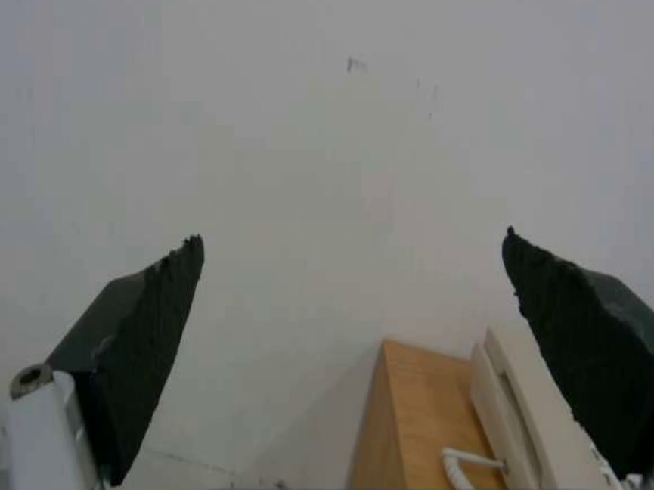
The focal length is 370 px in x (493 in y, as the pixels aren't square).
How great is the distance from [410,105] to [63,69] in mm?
433

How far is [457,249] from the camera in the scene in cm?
50.7

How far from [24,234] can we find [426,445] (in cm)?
57.4

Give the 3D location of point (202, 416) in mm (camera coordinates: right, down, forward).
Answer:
(-203, 209, 595)

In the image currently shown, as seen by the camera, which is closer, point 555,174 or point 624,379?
point 624,379

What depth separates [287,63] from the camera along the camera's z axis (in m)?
0.45

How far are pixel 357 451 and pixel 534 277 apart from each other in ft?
1.77

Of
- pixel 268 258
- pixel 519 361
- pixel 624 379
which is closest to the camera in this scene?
pixel 624 379

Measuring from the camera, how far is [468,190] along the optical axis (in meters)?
0.49

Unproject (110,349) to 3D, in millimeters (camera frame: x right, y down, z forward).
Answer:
(-44, 16, 75)

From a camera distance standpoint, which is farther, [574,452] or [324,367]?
[324,367]

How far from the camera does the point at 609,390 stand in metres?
0.09

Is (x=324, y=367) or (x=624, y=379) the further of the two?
(x=324, y=367)

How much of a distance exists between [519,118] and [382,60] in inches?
7.07

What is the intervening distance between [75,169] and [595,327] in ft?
1.89

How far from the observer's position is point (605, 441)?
87mm

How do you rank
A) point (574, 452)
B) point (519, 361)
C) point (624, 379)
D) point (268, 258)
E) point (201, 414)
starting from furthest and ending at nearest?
point (201, 414)
point (268, 258)
point (519, 361)
point (574, 452)
point (624, 379)

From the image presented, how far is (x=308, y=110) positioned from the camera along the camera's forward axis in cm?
46.5

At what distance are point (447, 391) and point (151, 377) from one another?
0.45 metres

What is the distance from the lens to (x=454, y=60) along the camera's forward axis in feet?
1.46

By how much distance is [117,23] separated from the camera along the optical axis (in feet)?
1.46

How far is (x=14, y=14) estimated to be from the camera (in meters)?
0.44

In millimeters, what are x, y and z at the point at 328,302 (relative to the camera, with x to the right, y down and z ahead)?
(2, 63, 534)
